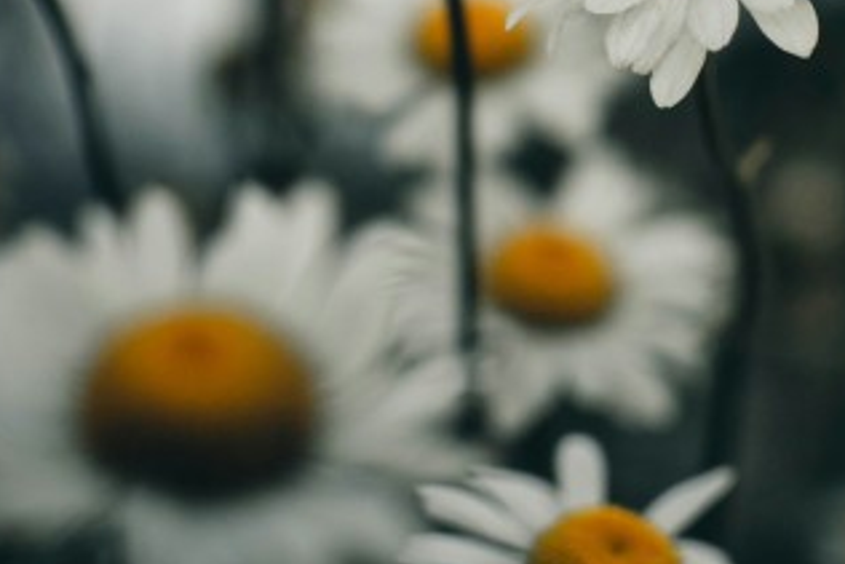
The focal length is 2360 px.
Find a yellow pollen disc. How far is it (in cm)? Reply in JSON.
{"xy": [199, 404], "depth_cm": 17.2}
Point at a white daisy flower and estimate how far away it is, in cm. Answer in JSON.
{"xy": [207, 399], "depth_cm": 17.2}
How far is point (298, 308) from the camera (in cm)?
19.0
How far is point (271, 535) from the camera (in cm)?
16.8
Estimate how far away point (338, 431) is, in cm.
17.9
